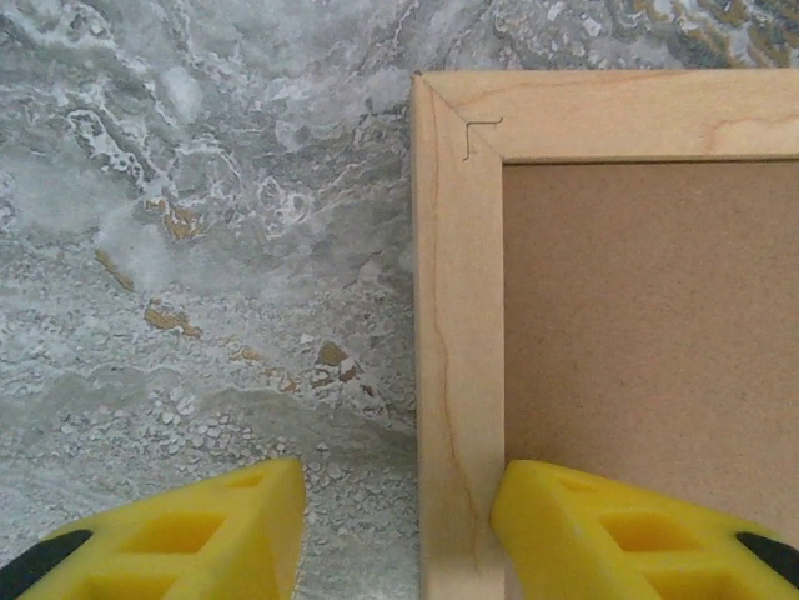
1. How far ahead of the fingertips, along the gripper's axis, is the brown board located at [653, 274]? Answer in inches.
Around 0.8 inches forward.
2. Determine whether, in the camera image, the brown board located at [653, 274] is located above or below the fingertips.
In the camera image, the brown board located at [653, 274] is above the fingertips.
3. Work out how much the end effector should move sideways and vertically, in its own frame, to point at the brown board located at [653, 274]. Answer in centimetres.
Go 4.7 centimetres right and 3.5 centimetres up.
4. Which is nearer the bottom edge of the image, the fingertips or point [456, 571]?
Point [456, 571] is closer to the bottom edge than the fingertips.
